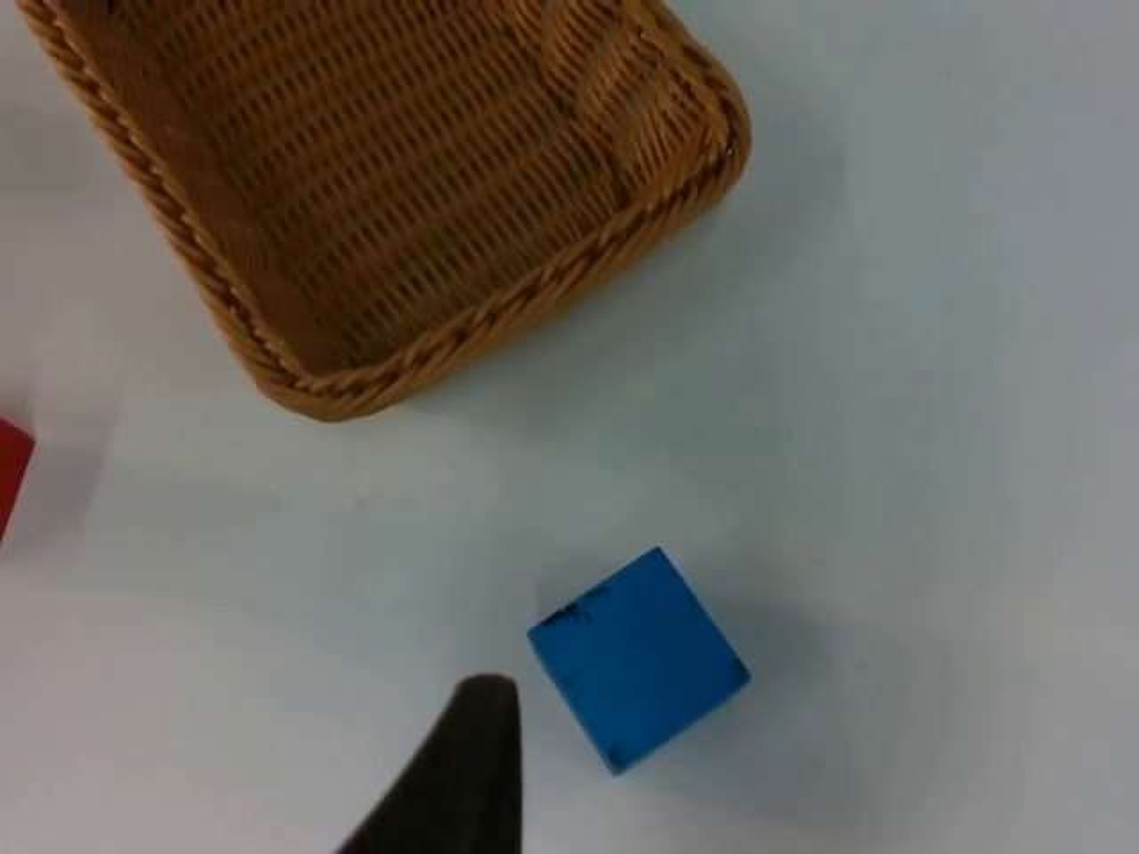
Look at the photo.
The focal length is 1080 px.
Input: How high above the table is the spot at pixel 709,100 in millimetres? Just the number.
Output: 60
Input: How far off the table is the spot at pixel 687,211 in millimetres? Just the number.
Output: 58
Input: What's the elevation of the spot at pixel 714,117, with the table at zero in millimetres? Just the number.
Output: 60
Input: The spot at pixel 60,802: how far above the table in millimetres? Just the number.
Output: 0
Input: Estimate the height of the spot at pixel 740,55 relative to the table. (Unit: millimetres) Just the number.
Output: 0
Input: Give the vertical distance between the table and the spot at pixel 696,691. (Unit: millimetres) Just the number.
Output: 50
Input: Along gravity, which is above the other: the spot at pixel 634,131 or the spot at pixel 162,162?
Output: spot at pixel 162,162
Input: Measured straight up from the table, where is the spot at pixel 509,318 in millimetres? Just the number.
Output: 64
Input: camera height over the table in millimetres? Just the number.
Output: 380
